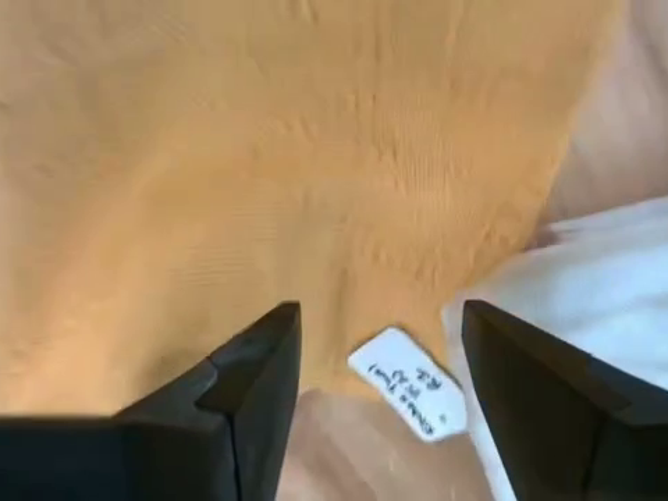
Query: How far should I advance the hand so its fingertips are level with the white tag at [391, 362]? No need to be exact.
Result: I'd say 6 centimetres.
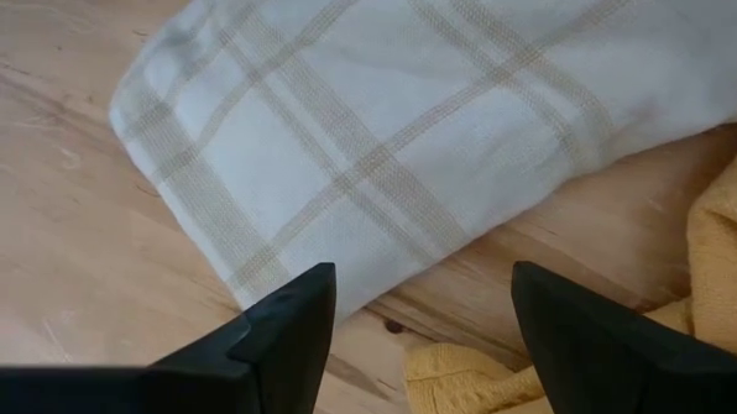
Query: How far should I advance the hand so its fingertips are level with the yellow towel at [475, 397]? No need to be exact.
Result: I'd say 2 centimetres.
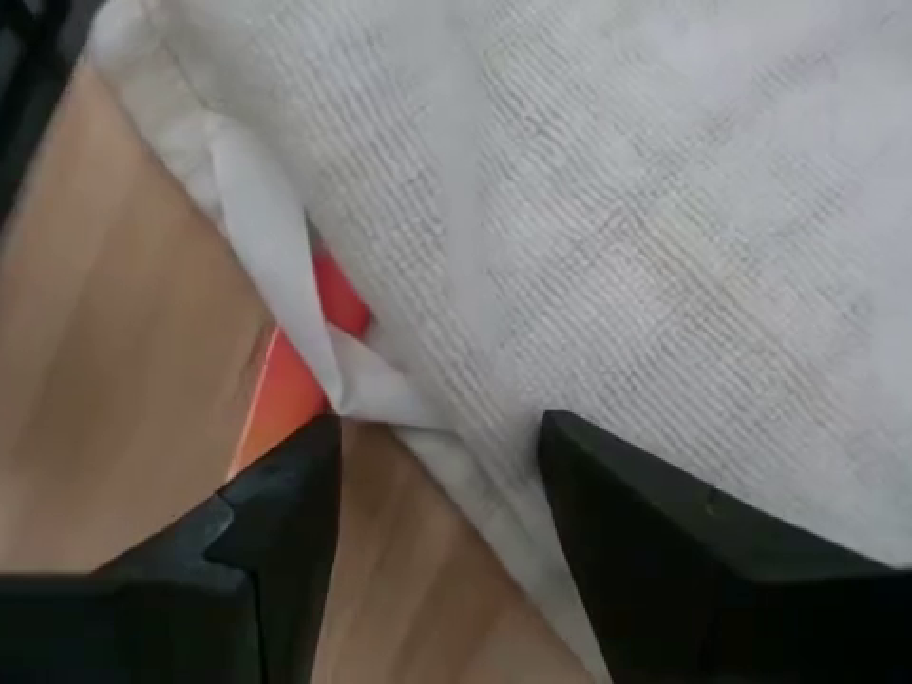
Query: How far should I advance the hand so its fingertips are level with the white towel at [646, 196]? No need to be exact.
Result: I'd say 2 centimetres.
